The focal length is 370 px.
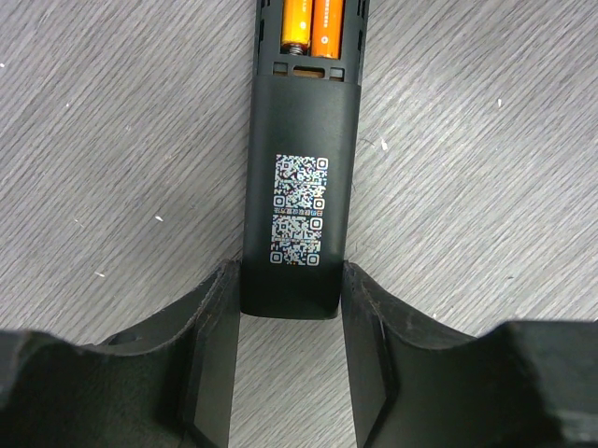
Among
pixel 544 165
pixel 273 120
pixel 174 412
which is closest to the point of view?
pixel 174 412

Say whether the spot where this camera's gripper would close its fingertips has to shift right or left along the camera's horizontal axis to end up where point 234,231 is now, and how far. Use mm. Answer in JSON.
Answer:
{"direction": "left", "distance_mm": 23}

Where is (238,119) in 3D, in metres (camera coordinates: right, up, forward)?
(-0.024, 0.041, 0.142)

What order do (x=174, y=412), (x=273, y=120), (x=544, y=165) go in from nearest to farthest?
(x=174, y=412)
(x=273, y=120)
(x=544, y=165)

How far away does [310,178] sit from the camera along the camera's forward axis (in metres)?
0.13

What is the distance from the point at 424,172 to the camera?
0.491 feet

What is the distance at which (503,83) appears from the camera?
14.4 centimetres

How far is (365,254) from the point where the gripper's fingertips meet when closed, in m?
0.03

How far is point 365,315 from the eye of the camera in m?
0.10

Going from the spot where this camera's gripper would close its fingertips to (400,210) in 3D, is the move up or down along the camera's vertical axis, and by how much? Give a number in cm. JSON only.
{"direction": "up", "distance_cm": 2.5}

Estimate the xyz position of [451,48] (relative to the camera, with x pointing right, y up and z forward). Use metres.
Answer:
(0.059, 0.069, 0.141)

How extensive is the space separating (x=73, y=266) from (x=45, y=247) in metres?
0.01

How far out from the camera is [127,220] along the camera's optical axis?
146 mm

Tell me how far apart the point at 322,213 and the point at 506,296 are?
95 millimetres

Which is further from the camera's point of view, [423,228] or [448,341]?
[423,228]

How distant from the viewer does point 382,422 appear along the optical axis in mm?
79

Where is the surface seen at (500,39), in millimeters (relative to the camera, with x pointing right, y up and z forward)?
(78, 73, 141)

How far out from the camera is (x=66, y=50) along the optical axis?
0.13 metres

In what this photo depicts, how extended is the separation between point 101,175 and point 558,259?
0.641ft

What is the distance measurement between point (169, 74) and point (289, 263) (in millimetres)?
84

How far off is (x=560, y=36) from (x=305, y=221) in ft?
0.41

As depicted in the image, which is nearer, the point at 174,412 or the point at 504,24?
the point at 174,412

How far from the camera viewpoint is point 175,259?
0.15m

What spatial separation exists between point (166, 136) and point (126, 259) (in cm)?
5.2

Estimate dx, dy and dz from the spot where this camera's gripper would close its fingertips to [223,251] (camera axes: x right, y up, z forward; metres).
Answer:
(-0.028, 0.008, 0.002)

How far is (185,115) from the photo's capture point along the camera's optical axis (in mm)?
140

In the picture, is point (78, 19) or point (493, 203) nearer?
point (78, 19)
